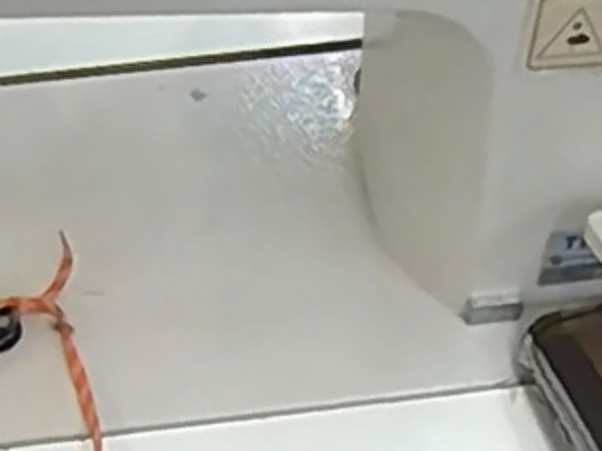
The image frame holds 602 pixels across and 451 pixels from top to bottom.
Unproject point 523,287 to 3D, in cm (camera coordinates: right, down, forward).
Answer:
(7.7, 2.2, 38.9)

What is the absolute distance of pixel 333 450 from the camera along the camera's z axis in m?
0.365

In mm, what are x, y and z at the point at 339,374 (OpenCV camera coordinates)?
(13, 52, 383)

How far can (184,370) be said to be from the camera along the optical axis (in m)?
0.383

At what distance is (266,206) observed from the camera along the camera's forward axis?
0.432 m

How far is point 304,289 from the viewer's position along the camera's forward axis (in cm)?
40.7

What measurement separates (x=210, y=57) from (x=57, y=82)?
6.9cm

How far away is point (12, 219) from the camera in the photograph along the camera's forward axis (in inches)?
16.70

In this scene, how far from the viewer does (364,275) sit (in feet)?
1.346

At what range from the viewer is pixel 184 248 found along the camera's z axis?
0.421 m

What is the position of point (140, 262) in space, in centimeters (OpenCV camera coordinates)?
(-6.1, 1.4, 41.6)

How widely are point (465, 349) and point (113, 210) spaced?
0.482 feet

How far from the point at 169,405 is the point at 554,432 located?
12.7cm

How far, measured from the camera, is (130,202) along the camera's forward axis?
435 mm

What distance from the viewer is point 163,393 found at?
1.234ft

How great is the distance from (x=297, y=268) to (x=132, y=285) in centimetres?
6.2
